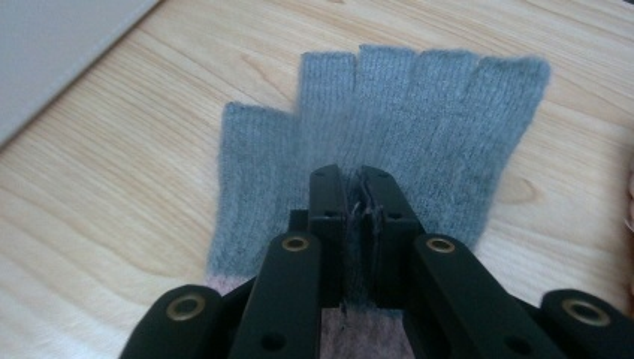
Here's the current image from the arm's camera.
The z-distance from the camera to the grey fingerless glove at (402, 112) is 12.2 cm.
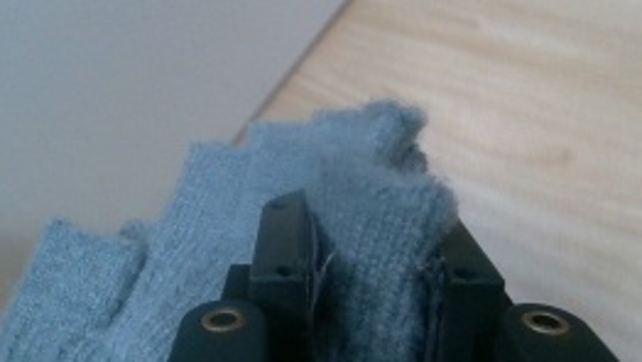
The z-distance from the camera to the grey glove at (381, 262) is 8.7 cm.
